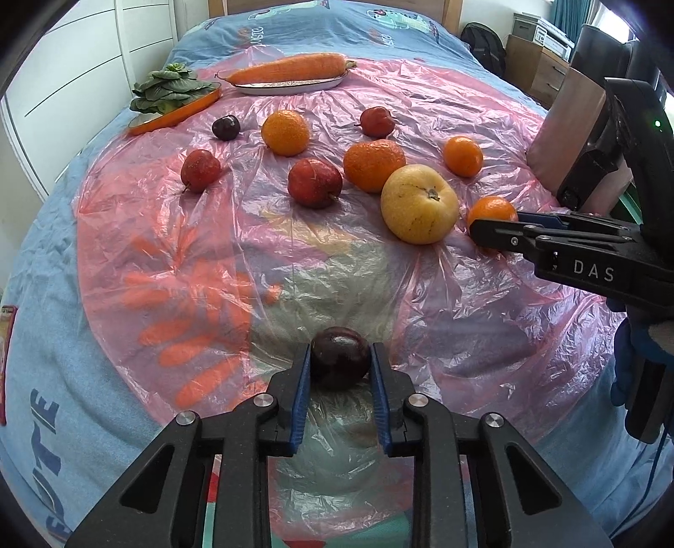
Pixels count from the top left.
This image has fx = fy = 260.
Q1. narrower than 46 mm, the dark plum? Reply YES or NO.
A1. YES

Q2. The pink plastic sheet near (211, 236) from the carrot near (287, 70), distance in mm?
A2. 323 mm

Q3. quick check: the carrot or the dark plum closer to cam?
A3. The dark plum is in front.

